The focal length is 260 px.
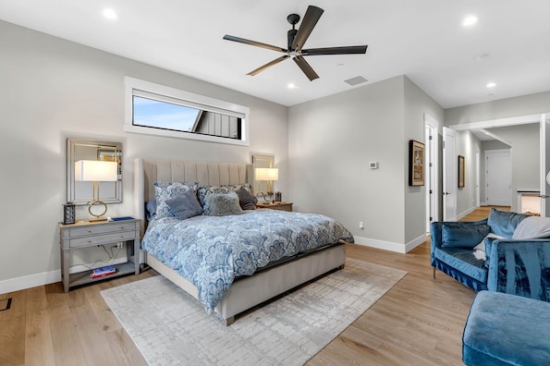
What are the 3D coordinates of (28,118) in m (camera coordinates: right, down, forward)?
(-2.83, -0.74, 3.00)

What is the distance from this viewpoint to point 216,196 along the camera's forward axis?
11.6ft

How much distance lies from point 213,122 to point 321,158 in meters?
2.33

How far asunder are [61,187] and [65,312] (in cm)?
154

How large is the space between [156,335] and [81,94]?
309cm

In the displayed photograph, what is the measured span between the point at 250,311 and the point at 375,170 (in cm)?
332

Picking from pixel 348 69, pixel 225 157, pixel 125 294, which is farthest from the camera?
pixel 225 157

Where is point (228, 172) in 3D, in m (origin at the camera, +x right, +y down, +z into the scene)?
(-0.84, -0.19, 4.71)

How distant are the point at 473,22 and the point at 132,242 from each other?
16.4ft

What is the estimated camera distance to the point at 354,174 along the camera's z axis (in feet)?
16.1

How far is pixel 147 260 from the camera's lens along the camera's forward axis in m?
3.60

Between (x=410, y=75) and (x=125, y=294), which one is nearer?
(x=125, y=294)

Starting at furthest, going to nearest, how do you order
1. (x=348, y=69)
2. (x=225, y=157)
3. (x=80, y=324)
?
(x=225, y=157), (x=348, y=69), (x=80, y=324)

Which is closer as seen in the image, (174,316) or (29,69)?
(174,316)

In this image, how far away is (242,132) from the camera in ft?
17.2

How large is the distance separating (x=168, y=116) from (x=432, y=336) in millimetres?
4403

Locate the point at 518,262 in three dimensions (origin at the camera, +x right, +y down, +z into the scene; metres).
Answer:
(1.95, 0.64, 2.02)

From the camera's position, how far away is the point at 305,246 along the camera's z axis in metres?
2.83

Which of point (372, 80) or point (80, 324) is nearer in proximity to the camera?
point (80, 324)

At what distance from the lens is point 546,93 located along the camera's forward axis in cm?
470

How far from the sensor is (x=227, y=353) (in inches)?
73.7

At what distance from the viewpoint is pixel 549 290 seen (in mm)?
1984

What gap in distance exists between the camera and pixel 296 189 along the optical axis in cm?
600
